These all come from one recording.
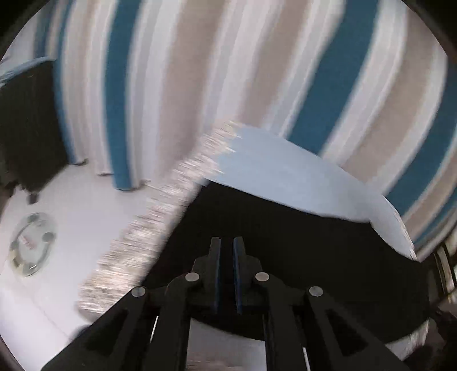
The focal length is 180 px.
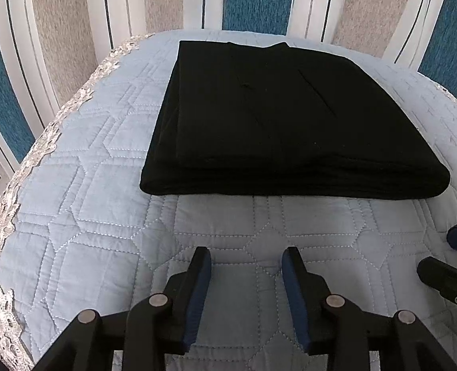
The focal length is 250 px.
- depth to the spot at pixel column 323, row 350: 61 millimeters
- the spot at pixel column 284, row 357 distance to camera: 94 millimeters
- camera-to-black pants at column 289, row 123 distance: 154 millimeters
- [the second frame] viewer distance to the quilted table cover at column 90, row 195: 152 millimeters
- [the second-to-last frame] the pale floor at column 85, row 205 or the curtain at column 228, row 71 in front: The curtain
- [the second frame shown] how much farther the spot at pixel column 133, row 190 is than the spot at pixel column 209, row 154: 24 millimeters
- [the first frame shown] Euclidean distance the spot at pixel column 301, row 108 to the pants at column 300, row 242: 417 millimeters
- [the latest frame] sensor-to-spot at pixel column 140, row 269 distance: 121 millimeters
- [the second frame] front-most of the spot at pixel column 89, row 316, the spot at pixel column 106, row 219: The spot at pixel column 89, row 316
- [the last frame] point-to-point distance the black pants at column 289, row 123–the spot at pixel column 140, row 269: 127 millimeters
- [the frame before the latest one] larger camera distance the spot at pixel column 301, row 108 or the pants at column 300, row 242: The spot at pixel column 301, row 108
